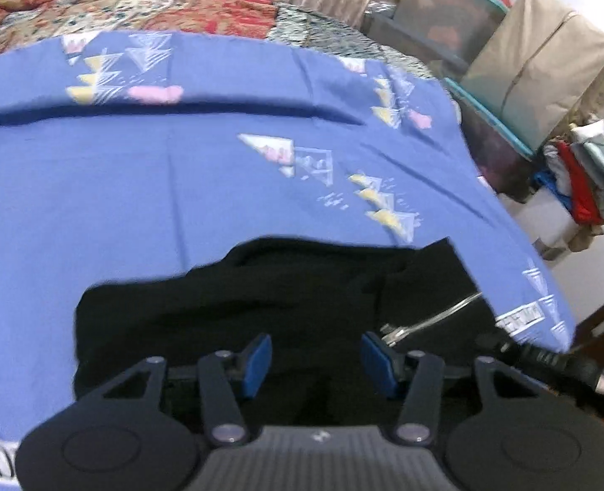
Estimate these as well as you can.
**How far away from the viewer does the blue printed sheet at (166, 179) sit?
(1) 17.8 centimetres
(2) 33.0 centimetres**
(2)

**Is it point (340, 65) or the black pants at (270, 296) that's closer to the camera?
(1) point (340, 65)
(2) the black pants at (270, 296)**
(2)

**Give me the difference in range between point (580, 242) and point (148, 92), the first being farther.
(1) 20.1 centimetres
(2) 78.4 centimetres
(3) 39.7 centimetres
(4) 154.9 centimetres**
(1)

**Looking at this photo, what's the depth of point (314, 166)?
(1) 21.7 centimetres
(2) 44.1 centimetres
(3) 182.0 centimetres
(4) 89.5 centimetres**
(2)

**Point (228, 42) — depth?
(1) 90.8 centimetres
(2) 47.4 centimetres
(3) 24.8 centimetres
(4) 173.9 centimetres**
(2)

